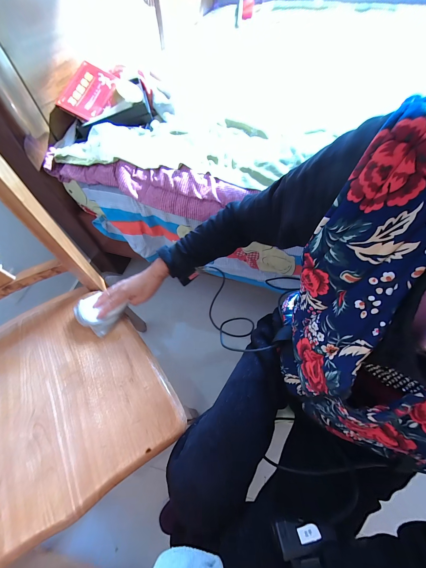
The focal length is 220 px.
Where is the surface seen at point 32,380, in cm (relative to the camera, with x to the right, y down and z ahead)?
(-34.6, 18.5, 42.8)

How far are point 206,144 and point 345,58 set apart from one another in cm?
36.2

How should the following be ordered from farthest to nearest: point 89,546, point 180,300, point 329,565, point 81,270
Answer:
point 180,300, point 89,546, point 81,270, point 329,565

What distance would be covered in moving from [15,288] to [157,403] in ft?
1.232

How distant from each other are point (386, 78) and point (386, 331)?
2.341 ft

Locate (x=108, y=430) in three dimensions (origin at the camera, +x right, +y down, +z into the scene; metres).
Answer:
(-0.179, 0.252, 0.383)

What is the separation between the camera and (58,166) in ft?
1.991

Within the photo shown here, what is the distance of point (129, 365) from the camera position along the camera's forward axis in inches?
17.15

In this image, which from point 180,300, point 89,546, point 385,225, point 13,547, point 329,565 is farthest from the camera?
point 180,300

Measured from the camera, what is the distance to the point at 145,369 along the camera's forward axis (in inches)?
16.93

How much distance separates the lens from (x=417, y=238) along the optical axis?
15.8cm

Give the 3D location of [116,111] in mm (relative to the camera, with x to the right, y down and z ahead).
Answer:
(-254, -454, 586)

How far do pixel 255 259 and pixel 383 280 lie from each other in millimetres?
462

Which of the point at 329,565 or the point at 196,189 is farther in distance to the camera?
the point at 196,189

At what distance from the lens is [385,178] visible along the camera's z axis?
159mm

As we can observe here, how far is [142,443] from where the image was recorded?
14.59 inches

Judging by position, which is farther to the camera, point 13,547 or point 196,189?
point 196,189

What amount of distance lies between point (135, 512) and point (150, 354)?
0.524m

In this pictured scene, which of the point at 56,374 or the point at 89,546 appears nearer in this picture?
the point at 56,374

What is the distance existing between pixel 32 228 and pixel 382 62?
82.1cm

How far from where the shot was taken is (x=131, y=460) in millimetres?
359

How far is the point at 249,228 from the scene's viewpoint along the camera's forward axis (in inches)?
14.70

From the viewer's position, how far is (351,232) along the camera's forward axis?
183mm
